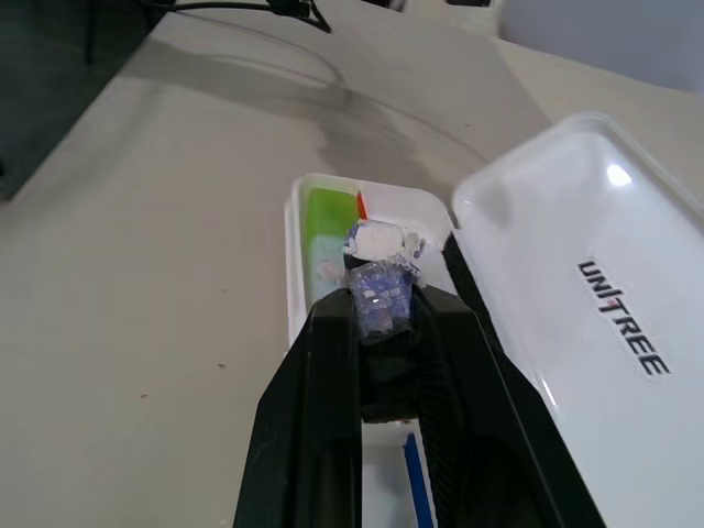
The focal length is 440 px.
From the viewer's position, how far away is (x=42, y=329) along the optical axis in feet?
0.521

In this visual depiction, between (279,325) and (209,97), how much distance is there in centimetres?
18.7

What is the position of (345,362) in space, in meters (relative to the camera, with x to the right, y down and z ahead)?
(0.000, 0.015, 0.068)

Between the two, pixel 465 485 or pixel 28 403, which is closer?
pixel 465 485

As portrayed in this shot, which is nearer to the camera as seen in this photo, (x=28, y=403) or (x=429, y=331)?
(x=429, y=331)

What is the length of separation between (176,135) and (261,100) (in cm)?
7.9

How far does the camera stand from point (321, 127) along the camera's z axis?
310 mm

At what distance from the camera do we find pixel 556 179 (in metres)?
0.219

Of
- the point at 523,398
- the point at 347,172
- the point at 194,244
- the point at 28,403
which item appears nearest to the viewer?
the point at 523,398

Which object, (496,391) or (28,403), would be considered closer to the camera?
(496,391)

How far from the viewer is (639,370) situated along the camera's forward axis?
0.161 metres

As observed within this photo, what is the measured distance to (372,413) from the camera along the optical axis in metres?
0.087

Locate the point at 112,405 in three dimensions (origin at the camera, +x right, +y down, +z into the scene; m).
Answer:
(-0.081, 0.049, 0.149)

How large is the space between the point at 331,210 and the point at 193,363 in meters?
0.094

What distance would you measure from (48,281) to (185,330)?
0.058 m

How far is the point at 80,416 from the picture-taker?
14.4 centimetres

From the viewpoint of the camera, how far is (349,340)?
7.1 cm

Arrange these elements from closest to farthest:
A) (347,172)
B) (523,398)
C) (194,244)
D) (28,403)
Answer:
(523,398), (28,403), (194,244), (347,172)

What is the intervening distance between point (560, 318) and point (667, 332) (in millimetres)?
38

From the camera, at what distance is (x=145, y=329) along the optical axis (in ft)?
0.558

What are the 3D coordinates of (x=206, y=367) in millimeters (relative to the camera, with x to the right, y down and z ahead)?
(-54, 40, 167)

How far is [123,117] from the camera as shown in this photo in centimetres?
25.5

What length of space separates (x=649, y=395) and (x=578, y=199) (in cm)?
9.5
